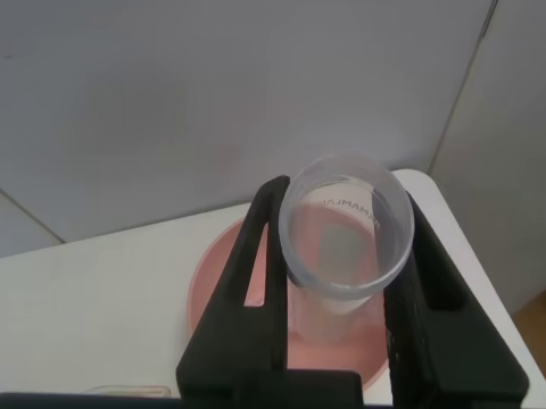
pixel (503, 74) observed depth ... 30.8 cm
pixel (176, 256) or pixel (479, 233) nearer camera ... pixel (176, 256)
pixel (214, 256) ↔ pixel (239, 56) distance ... 14.3 cm
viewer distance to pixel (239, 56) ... 25.6 cm
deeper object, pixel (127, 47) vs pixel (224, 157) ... pixel (224, 157)
